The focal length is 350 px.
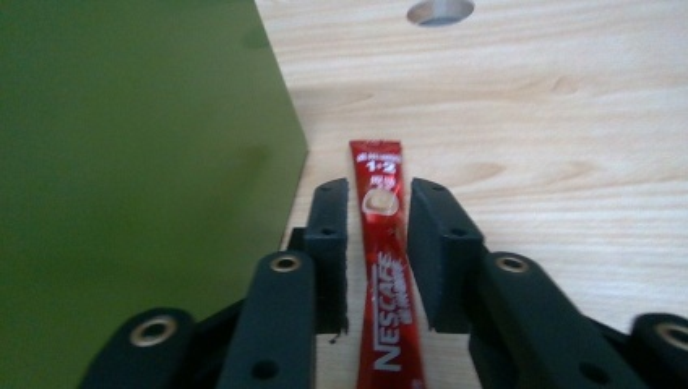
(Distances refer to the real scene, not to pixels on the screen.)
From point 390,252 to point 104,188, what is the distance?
91 mm

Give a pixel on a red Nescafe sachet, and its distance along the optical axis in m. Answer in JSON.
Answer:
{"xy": [390, 284], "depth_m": 0.122}

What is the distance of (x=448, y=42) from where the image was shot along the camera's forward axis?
0.775ft

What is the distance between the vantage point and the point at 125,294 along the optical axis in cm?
7.9

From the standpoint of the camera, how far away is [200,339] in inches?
2.37

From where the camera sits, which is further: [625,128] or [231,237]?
[625,128]

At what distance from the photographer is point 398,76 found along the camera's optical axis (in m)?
0.223

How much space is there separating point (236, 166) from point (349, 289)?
0.064 meters

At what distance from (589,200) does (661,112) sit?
66 mm

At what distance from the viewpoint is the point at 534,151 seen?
0.536 feet

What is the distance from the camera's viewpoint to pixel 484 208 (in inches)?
5.89

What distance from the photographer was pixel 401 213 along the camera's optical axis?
0.477ft

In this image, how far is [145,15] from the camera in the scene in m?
0.086

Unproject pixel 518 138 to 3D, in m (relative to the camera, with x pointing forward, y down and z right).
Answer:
(0.171, -0.028, 0.086)

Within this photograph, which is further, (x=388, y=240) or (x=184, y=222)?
(x=388, y=240)

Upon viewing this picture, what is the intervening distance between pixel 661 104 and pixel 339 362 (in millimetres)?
188

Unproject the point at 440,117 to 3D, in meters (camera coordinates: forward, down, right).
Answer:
(0.191, -0.042, 0.053)
